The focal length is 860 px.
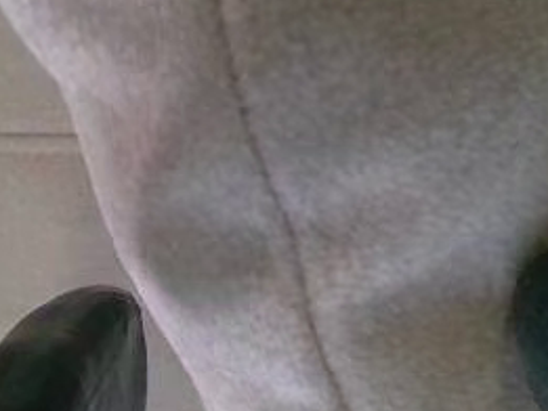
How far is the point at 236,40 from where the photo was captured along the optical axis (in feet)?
0.271

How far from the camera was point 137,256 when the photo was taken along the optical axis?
10.9 centimetres

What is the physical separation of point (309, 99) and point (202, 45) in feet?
0.039

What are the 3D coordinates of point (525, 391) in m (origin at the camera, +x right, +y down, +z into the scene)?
(0.030, 0.022, 0.104)

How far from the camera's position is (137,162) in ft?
0.329

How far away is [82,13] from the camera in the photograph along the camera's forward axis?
0.304 ft

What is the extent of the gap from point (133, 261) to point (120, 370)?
27 millimetres

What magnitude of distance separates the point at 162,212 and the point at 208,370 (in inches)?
0.97

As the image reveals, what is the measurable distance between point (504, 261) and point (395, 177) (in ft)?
0.058

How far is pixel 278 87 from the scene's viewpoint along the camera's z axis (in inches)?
3.32

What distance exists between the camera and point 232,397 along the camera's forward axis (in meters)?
0.114

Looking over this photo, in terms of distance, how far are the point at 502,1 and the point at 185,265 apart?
4.7 centimetres

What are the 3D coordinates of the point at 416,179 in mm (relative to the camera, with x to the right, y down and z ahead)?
(15, -3, 90)

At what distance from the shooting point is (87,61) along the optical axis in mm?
97

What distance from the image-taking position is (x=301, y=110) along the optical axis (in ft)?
0.281

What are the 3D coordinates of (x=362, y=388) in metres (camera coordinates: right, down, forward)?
(0.010, 0.022, 0.103)

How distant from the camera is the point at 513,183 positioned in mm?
93

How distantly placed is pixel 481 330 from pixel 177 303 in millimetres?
37
